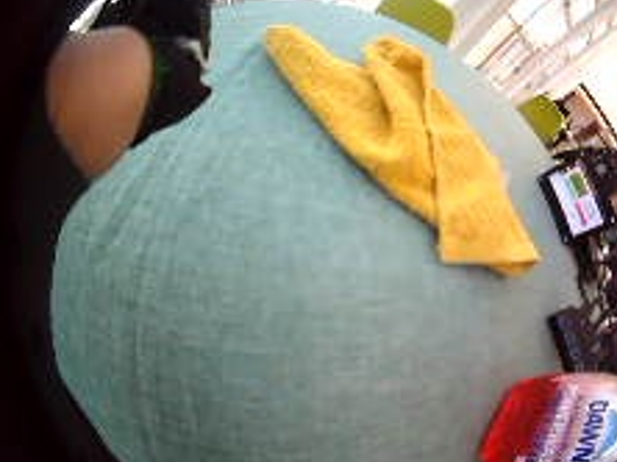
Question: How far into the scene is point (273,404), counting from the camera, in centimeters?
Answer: About 9.2 cm.

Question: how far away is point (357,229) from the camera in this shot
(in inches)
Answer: About 5.4 in.

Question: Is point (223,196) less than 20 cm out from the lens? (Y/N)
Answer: Y.

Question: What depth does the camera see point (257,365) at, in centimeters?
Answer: About 9.9 cm.

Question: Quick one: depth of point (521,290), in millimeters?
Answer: About 140 mm.

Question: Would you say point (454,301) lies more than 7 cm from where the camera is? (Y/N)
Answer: Y.

